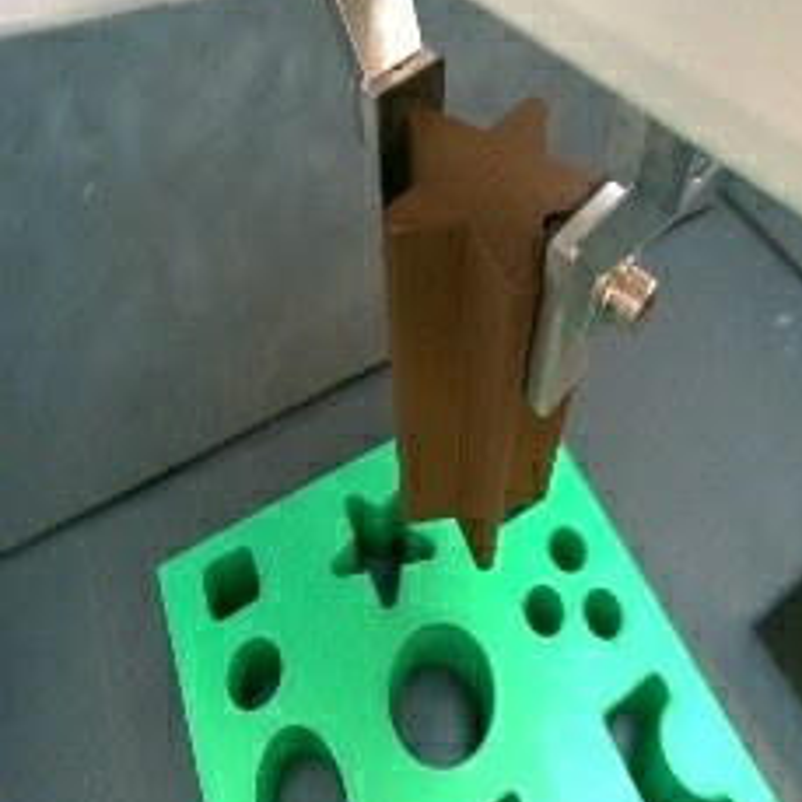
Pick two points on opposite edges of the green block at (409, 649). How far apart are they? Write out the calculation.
Actual size ~ 25.6 cm
Edge pixels: (176, 649), (684, 649)
Size in pixels = 684 - 176 = 508 px
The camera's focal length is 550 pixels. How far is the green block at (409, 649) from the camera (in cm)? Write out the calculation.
Distance = focal length * actual size / size in pixels = 550 * 25.6 / 508 = 27.7 cm
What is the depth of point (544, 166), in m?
0.14
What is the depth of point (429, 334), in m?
0.14
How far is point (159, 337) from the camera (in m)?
0.35
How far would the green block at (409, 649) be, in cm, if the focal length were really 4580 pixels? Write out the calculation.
Distance = focal length * actual size / size in pixels = 4580 * 25.6 / 508 = 230.8 cm
